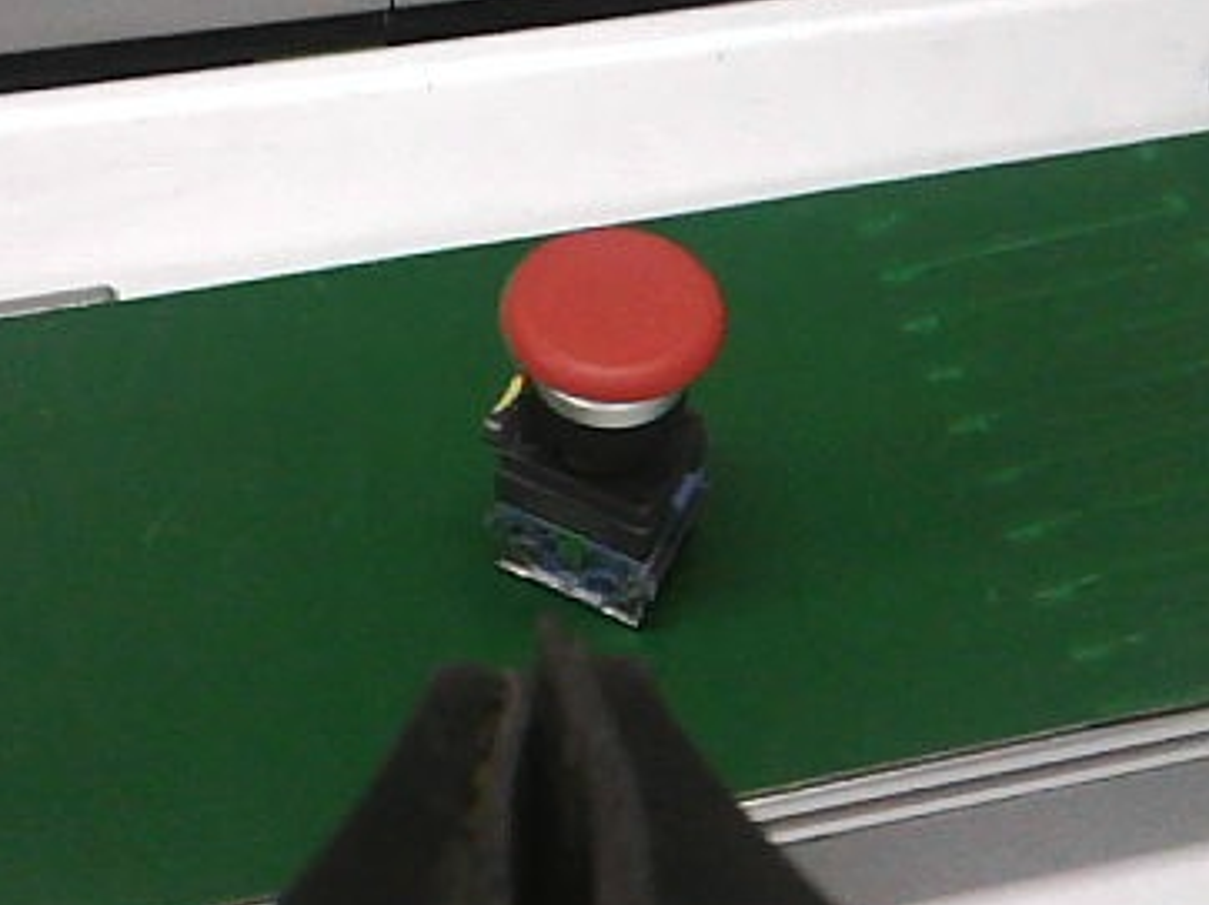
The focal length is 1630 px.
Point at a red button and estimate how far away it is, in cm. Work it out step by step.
Position in the image: (612, 315)
Opposite edges: (502, 315), (726, 315)
Apparent size = 726 - 502 = 224 px
Real size ≈ 3.8 cm
Depth = focal length * real size / apparent size = 1630 * 3.8 / 224 = 27.7 cm
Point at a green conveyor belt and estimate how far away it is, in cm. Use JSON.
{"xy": [1097, 435], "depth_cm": 35.2}
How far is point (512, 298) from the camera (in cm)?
28.4
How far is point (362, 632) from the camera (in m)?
0.32
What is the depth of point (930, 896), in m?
0.36
